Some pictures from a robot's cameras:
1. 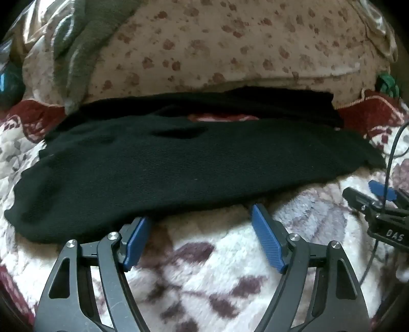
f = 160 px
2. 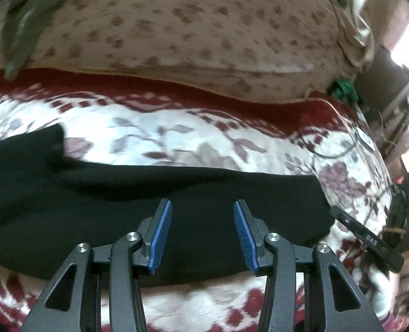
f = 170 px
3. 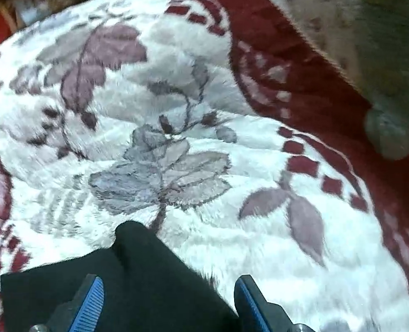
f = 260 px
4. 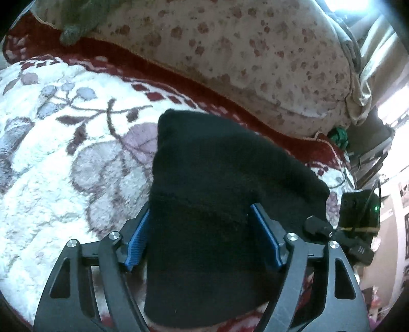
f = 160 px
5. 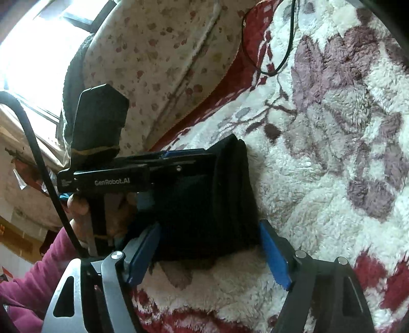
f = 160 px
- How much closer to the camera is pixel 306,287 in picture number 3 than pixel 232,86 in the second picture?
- 10.1 in
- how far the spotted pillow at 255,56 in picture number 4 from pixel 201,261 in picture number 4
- 17.1 in
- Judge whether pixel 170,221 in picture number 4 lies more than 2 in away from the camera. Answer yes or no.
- yes
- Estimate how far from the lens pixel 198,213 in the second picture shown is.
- 6.2 in
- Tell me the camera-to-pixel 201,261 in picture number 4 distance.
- 3.1 in
